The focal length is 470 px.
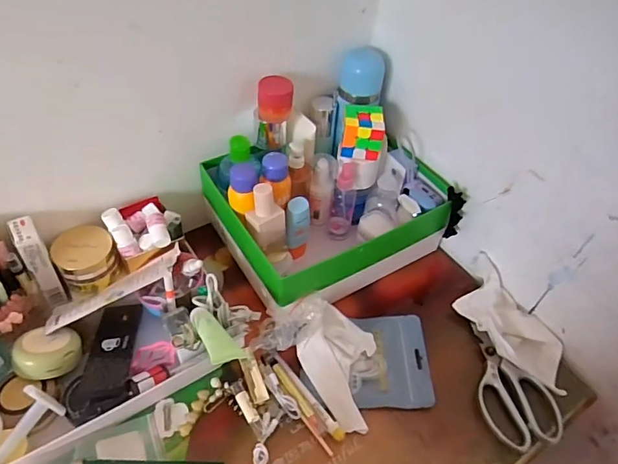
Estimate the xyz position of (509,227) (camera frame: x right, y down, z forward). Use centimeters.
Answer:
(26.4, -0.6, 61.5)

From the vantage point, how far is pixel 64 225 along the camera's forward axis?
1.999ft

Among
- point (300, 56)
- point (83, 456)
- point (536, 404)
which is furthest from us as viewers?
point (300, 56)

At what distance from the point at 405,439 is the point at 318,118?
447mm

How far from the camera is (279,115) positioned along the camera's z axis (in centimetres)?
60.7

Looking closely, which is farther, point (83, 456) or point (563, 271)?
point (563, 271)

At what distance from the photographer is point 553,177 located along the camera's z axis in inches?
21.22

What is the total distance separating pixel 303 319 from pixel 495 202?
295 mm

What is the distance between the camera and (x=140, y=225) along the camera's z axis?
0.628m

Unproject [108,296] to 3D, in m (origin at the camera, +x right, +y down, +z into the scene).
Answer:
(-0.246, 0.079, 0.573)

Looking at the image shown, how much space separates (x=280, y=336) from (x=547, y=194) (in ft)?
1.171

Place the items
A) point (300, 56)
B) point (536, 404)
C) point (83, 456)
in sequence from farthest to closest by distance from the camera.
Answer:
point (300, 56) > point (536, 404) > point (83, 456)

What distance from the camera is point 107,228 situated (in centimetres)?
60.8

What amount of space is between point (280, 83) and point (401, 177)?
0.227 m

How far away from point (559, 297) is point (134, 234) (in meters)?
0.558

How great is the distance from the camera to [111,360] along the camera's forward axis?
1.766 feet

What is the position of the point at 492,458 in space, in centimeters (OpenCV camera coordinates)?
(21.0, 26.0, 53.7)

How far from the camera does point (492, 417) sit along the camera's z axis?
22.12 inches

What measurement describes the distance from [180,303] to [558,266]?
462mm

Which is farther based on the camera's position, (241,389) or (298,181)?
(298,181)

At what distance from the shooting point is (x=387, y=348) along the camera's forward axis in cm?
61.0

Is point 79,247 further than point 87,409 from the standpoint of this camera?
Yes

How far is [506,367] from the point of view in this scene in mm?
595
